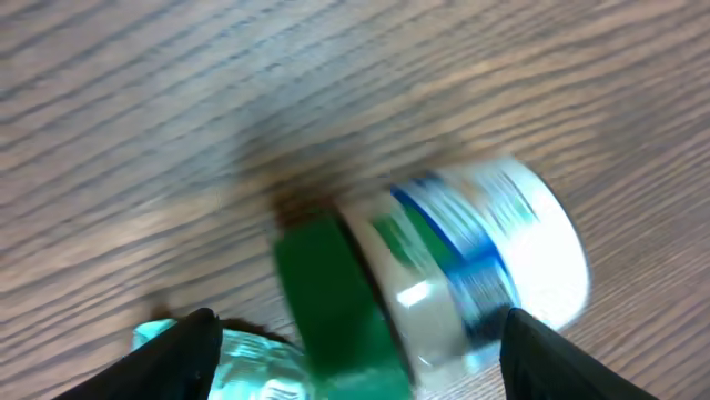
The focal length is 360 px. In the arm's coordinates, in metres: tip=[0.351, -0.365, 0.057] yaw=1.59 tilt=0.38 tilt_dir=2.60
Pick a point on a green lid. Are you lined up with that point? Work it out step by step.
Green lid: at (332, 311)
Spot straight below the gripper: (353, 328)
Error right in the picture ≈ -0.005 m
Error up in the picture ≈ 0.003 m
Picture right, in the arm's axes = (cos(yaw), sin(yaw)) = (cos(1.59), sin(1.59)) = (-0.019, 1.000)
Picture up, in the arm's axes = (-sin(yaw), cos(yaw)) = (-1.000, -0.019)
Move = error right * picture right + error up * picture up = -0.005 * (-0.019, 1.000) + 0.003 * (-1.000, -0.019) = (-0.003, -0.005) m
New position = tip + move = (0.351, -0.365) + (-0.003, -0.005) = (0.348, -0.370) m
Length of the move = sqrt((-0.003)^2 + (-0.005)^2) = 0.006 m
Lined up (within 0.02 m)? 0.006 < 0.02, so yes
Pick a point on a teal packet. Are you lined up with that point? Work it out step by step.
Teal packet: at (250, 361)
Spot straight below the gripper: (353, 328)
Error right in the picture ≈ -0.031 m
Error up in the picture ≈ -0.037 m
Picture right, in the arm's axes = (cos(yaw), sin(yaw)) = (cos(1.59), sin(1.59)) = (-0.019, 1.000)
Picture up, in the arm's axes = (-sin(yaw), cos(yaw)) = (-1.000, -0.019)
Move = error right * picture right + error up * picture up = -0.031 * (-0.019, 1.000) + (-0.037) * (-1.000, -0.019) = (0.038, -0.030) m
New position = tip + move = (0.351, -0.365) + (0.038, -0.030) = (0.389, -0.395) m
Length of the move = sqrt(0.038^2 + (-0.030)^2) = 0.048 m
Lined up (within 0.02 m)? 0.048 >= 0.02, so no
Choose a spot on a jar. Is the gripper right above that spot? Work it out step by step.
Jar: at (466, 267)
Spot straight below the gripper: (353, 328)
Error right in the picture ≈ 0.031 m
Error up in the picture ≈ 0.015 m
Picture right, in the arm's axes = (cos(yaw), sin(yaw)) = (cos(1.59), sin(1.59)) = (-0.019, 1.000)
Picture up, in the arm's axes = (-sin(yaw), cos(yaw)) = (-1.000, -0.019)
Move = error right * picture right + error up * picture up = 0.031 * (-0.019, 1.000) + 0.015 * (-1.000, -0.019) = (-0.016, 0.031) m
New position = tip + move = (0.351, -0.365) + (-0.016, 0.031) = (0.335, -0.334) m
Length of the move = sqrt((-0.016)^2 + 0.031^2) = 0.035 m
Lined up (within 0.02 m)? 0.035 >= 0.02, so no
